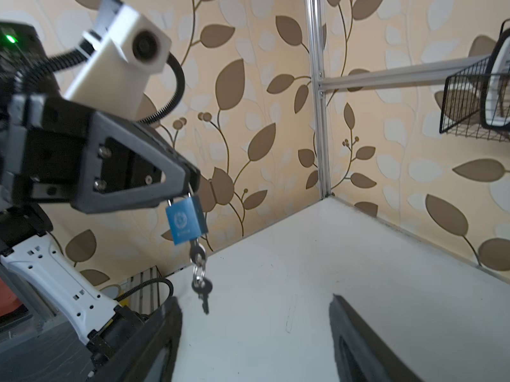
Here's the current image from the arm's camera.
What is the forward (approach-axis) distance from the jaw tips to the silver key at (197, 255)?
4.0 cm forward.

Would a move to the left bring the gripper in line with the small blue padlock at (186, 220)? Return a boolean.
True

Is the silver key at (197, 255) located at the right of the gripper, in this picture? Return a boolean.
False

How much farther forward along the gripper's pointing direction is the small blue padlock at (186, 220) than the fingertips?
About 5.0 cm along the axis.

